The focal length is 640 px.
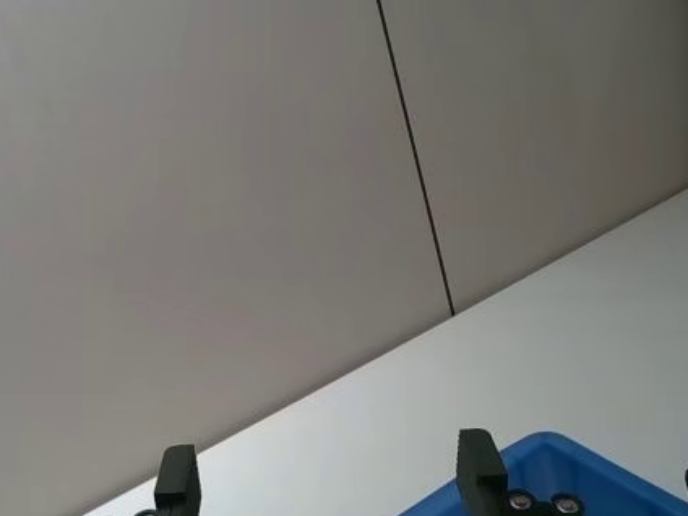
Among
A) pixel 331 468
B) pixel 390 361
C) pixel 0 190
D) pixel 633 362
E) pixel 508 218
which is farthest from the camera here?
pixel 508 218

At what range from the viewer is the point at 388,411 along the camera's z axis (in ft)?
1.75

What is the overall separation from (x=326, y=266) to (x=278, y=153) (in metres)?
0.11

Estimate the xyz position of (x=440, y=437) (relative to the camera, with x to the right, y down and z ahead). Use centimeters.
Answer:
(7.2, 13.4, 48.9)

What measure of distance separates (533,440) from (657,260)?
39.0 centimetres

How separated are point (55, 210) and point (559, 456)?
0.37m

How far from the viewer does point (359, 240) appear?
595mm

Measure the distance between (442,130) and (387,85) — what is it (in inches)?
2.99

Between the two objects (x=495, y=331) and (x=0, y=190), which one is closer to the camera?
(x=0, y=190)

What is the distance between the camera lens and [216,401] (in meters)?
0.55

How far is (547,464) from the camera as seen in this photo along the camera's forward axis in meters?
0.35

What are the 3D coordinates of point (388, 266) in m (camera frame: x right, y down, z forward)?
(0.042, 0.008, 0.617)

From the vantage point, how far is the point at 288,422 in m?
0.55

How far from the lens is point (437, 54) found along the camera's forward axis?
603 millimetres

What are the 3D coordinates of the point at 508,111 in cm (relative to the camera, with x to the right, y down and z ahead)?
(16.5, -14.8, 65.6)

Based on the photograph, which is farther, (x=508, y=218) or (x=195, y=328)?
(x=508, y=218)

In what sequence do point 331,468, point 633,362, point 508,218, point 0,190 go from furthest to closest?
1. point 508,218
2. point 633,362
3. point 331,468
4. point 0,190

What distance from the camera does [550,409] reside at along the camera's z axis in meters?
0.49

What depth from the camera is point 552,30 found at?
26.05 inches

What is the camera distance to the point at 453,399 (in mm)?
528

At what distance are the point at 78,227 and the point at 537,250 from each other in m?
0.48

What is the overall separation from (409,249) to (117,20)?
33.1 cm

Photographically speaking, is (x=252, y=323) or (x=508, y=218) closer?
(x=252, y=323)
